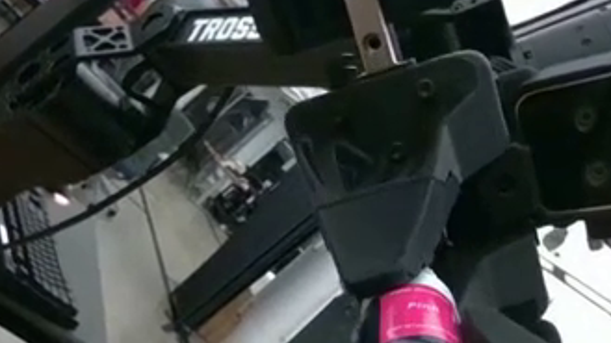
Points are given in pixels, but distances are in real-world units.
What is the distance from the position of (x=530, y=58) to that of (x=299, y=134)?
0.127 metres

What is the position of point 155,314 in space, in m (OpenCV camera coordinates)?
(-0.997, 0.962, 4.063)

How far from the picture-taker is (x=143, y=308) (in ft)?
13.014

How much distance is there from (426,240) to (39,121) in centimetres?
34.6

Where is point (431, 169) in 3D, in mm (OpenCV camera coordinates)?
(30, 0, 141)

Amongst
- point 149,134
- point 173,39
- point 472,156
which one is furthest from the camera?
point 149,134

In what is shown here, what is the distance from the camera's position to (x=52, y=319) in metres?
0.909

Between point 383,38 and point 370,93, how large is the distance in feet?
0.070

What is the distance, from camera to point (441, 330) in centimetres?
9.5

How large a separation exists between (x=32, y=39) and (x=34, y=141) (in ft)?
2.063

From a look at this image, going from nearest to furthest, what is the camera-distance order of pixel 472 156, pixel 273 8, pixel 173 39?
pixel 472 156, pixel 273 8, pixel 173 39

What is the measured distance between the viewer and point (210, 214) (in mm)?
5909

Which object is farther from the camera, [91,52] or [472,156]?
[91,52]

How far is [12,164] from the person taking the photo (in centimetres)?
42.7

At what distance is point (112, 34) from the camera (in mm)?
419

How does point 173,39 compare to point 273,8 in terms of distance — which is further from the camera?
point 173,39

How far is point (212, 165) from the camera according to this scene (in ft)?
19.258

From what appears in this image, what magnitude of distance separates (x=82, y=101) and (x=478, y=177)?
0.975 ft

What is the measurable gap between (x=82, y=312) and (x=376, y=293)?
0.971 meters

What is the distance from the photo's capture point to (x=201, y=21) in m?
0.400

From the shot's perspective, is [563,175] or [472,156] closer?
[472,156]

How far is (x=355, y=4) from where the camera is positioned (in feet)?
0.577

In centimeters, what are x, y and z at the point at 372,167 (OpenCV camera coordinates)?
(1.9, -0.1, 16.5)
